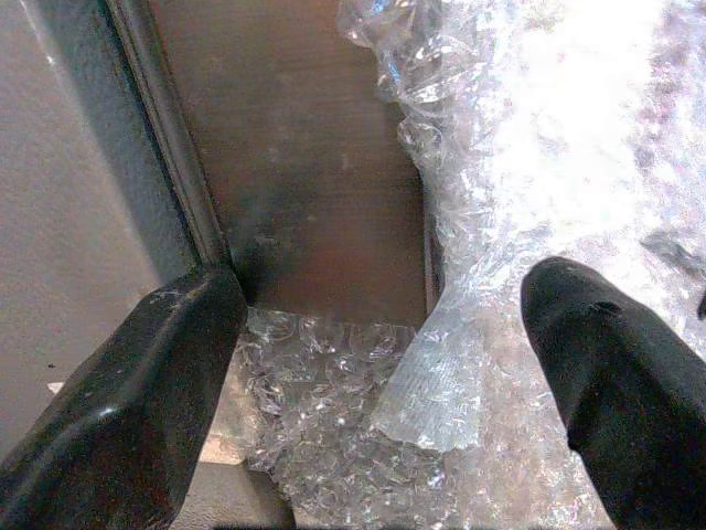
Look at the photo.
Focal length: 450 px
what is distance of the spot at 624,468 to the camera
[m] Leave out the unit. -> 0.066
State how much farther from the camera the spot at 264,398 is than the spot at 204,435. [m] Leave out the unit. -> 0.051
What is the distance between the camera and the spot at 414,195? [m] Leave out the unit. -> 0.090
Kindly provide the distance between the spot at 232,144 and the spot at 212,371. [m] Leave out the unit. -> 0.045
